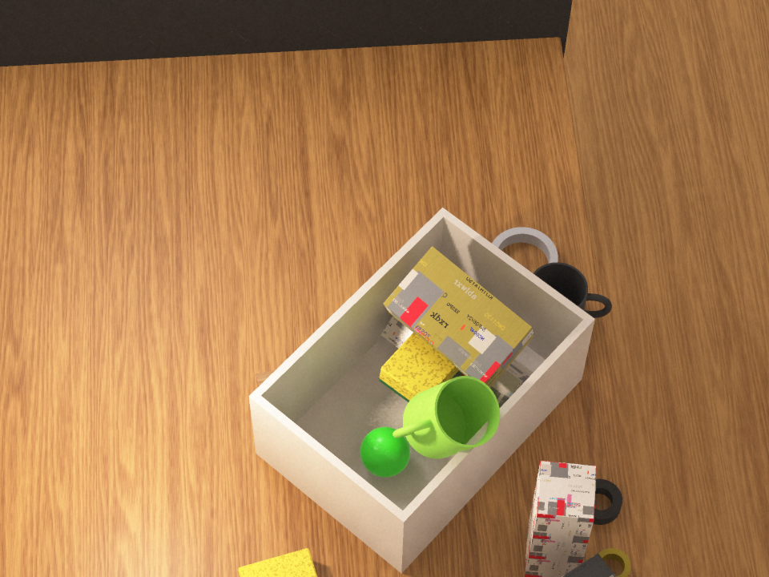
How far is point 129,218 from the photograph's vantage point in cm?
266.0

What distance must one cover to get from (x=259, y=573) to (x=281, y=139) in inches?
27.68

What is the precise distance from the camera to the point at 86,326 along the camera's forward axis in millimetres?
2569

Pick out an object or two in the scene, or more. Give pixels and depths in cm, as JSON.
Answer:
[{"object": "ball", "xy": [384, 452], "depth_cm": 240.2}]

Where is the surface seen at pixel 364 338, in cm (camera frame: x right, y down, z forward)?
(-2.7, 6.8, 250.7)

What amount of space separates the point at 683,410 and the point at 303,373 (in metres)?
1.283

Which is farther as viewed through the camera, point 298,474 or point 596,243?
point 596,243

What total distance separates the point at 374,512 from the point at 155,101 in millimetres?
805

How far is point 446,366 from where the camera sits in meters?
2.389

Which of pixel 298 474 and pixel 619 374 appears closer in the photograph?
pixel 298 474

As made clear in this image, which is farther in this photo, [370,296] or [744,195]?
[744,195]

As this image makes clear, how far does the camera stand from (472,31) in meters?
2.805

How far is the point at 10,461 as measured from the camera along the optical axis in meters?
2.464

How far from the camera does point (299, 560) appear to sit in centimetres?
235.4

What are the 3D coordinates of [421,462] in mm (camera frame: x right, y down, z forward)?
(50, 233, 2465)

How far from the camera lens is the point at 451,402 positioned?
237.1 cm

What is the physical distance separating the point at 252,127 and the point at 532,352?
55.5cm

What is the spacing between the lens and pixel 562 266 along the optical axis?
2.535 metres
